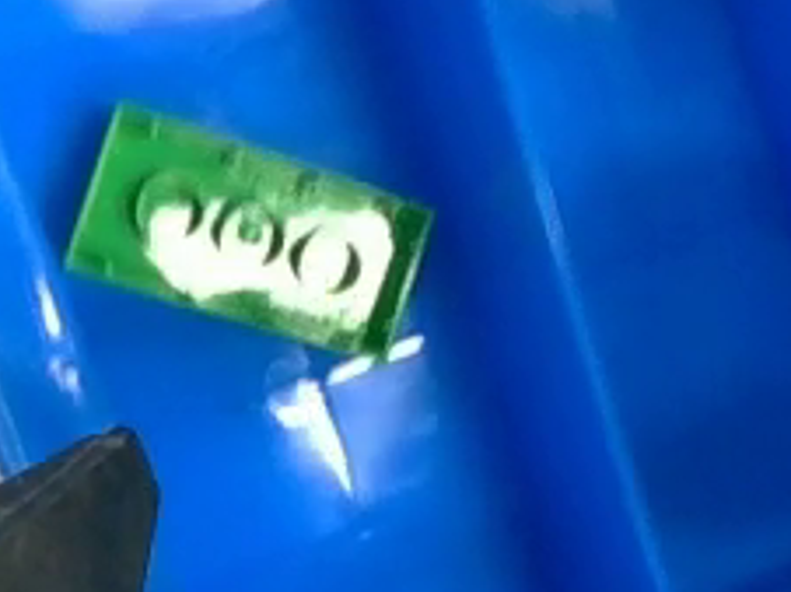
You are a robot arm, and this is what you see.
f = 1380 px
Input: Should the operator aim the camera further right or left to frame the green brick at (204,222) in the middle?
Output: left
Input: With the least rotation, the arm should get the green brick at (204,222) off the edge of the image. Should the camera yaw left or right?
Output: right
